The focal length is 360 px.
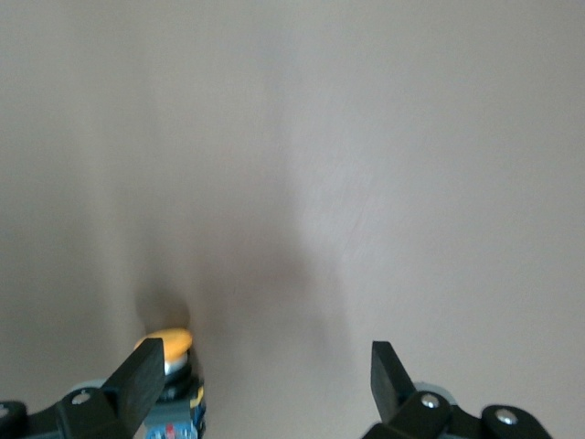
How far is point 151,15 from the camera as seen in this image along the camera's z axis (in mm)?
251

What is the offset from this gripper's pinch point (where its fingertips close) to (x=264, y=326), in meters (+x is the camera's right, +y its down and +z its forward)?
(-0.011, 0.017, 0.093)

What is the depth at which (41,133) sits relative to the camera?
252mm

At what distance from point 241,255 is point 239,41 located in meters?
0.154

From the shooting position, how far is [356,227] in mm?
256

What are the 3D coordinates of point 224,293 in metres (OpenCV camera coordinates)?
(-0.051, 0.052, 0.256)

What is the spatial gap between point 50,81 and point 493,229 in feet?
1.107

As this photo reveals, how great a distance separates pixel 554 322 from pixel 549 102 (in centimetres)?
16.1

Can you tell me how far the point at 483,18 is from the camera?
0.831 feet

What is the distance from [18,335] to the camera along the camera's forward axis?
0.256 meters

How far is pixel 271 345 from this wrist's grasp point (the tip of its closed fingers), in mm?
99

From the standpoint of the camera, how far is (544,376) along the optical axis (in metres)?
0.260

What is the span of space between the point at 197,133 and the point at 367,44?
13.8 centimetres

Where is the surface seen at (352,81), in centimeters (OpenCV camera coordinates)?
(4.1, -10.0, 25.4)

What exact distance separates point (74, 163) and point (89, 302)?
101 mm

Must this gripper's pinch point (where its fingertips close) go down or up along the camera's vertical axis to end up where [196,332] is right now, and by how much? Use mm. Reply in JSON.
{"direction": "down", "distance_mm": 22}

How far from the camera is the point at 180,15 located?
25.1 cm

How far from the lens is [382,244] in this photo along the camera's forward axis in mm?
256

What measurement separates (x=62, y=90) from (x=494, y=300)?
1.146 feet

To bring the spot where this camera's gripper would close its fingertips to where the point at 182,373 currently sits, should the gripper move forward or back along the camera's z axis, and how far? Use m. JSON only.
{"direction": "forward", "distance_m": 0.073}

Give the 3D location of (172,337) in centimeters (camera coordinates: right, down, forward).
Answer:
(-8.3, 7.9, 23.9)

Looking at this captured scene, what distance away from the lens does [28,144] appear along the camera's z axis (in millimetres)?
252
